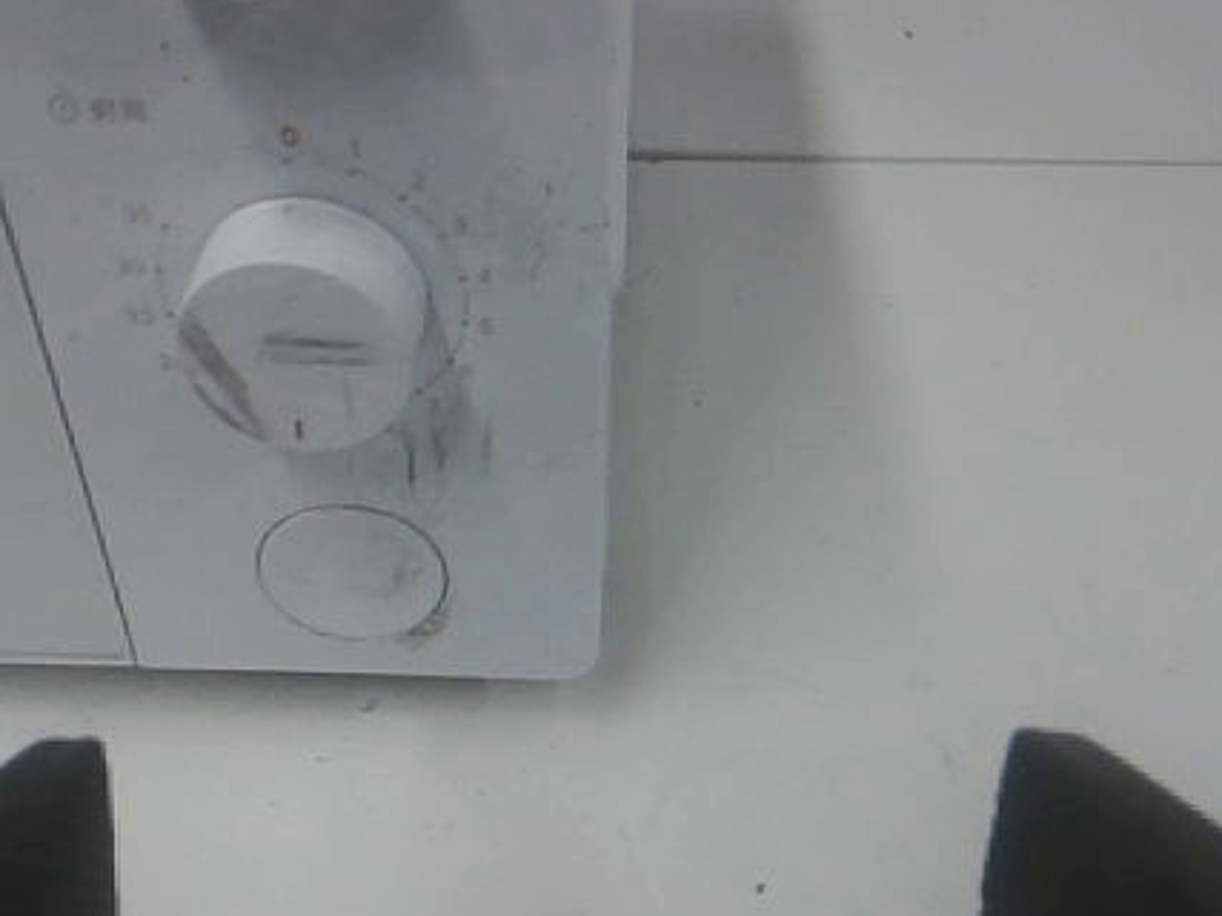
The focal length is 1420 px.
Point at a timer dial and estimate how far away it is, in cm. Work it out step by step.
Position in the image: (307, 322)
Opposite edges: (303, 198), (303, 450)
Apparent size = 450 − 198 = 252 px
Actual size ≈ 4.0 cm
Distance = focal length × actual size / apparent size = 1420 × 4.0 / 252 = 22.5 cm
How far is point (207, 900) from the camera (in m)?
0.27
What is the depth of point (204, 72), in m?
0.21
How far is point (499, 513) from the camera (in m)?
0.26
